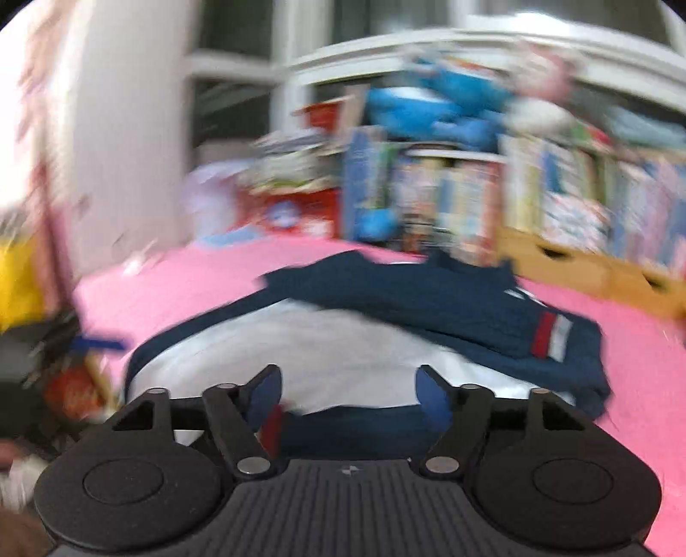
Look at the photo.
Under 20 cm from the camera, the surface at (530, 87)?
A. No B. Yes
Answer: A
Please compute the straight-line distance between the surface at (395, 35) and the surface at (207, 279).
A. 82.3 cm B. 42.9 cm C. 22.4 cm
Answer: A
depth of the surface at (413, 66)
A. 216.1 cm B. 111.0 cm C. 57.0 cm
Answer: C
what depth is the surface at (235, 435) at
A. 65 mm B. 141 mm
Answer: A
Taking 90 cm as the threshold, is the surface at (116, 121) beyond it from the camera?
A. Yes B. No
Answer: B
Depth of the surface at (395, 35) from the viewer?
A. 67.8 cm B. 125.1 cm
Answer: A
